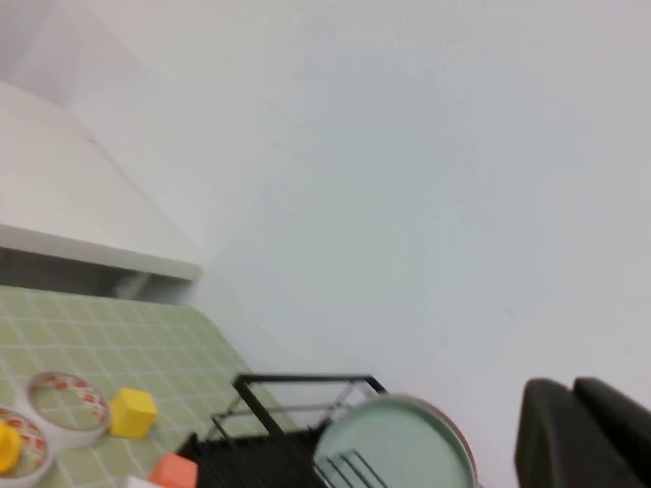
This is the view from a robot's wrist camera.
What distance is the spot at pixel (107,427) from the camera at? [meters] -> Estimated at 0.592 m.
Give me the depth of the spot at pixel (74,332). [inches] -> It's about 26.8 in away.
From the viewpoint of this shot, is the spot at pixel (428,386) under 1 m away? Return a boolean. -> true
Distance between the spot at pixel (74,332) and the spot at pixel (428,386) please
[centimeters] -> Straight line: 43.1 cm.
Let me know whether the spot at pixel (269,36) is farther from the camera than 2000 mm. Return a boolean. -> false
